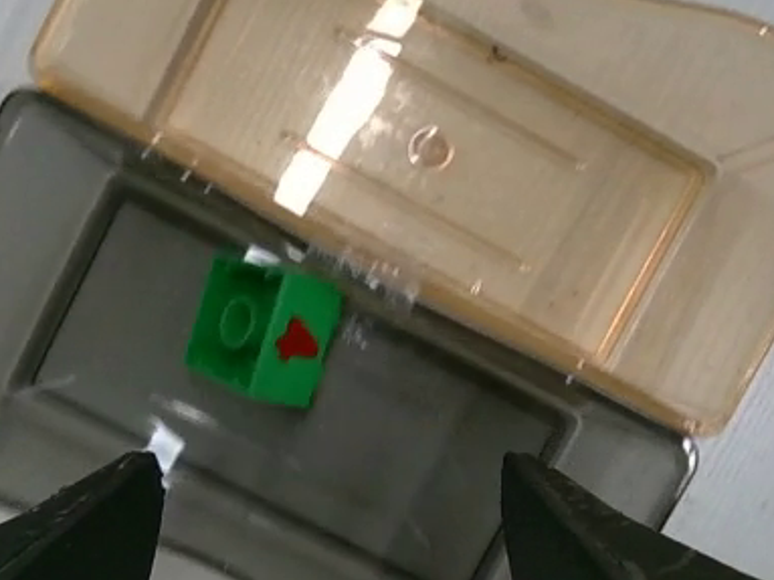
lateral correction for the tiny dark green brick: left
